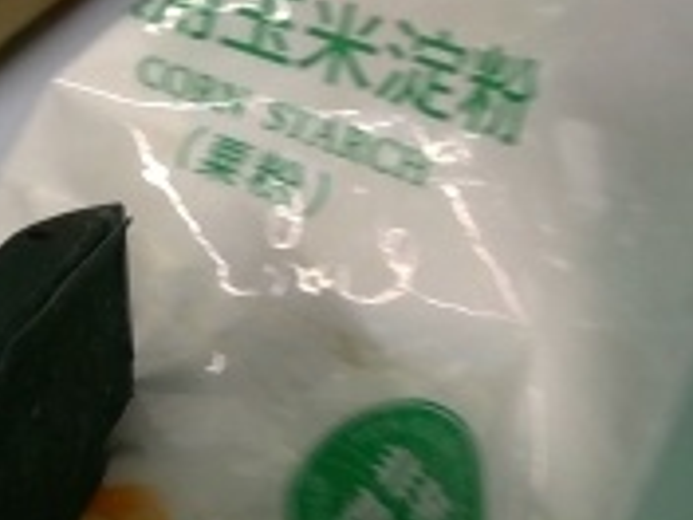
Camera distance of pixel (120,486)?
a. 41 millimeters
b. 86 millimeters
b. 86 millimeters
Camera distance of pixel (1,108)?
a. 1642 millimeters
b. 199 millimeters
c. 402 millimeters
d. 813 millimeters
b. 199 millimeters
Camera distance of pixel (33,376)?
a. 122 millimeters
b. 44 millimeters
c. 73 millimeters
c. 73 millimeters
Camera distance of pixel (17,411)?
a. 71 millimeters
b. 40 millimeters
a. 71 millimeters
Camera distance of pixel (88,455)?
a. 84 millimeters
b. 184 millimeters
a. 84 millimeters
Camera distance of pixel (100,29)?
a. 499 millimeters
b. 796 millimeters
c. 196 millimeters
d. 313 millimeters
c. 196 millimeters
